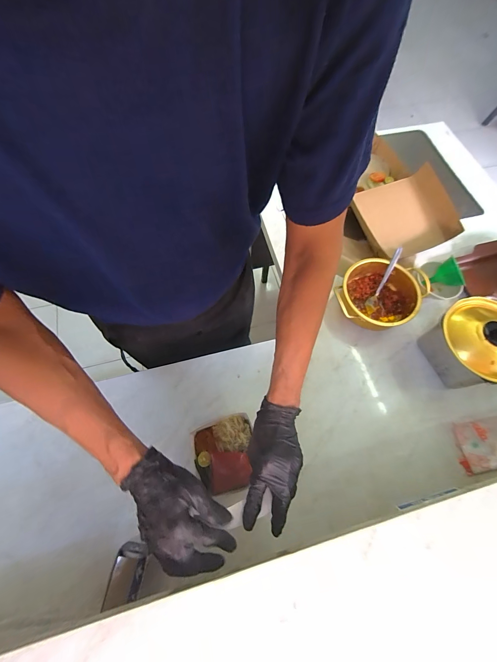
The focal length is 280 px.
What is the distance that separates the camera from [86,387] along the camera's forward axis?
1.147 ft

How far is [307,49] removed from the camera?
17.5 centimetres

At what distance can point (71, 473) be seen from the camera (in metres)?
0.55

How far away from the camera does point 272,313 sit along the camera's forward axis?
127.5 centimetres

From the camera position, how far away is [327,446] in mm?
582

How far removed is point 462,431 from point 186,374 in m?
0.60

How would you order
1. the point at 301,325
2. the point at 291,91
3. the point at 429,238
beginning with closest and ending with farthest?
the point at 291,91
the point at 301,325
the point at 429,238

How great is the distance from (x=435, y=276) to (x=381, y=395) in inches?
13.39

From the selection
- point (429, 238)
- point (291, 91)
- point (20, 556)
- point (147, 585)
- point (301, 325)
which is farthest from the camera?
point (429, 238)

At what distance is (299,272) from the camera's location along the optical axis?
362 millimetres

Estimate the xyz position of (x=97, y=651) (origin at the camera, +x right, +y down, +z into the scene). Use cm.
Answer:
(-15.7, 33.4, 29.2)

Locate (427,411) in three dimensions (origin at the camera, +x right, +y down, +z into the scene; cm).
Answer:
(38.4, 17.3, 60.3)

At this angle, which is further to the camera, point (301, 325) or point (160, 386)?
point (160, 386)

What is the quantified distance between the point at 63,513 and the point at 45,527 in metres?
0.03

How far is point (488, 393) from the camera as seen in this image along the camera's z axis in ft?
2.01

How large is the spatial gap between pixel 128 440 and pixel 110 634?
7.67 inches

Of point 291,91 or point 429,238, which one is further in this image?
point 429,238

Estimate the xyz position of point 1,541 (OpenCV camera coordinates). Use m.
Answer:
(-0.439, 0.373, 0.498)

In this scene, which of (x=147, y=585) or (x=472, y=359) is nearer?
(x=147, y=585)

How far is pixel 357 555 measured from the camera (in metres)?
0.34

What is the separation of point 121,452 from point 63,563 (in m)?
0.35

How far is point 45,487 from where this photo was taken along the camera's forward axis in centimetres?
53.8

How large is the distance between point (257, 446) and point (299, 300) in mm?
216
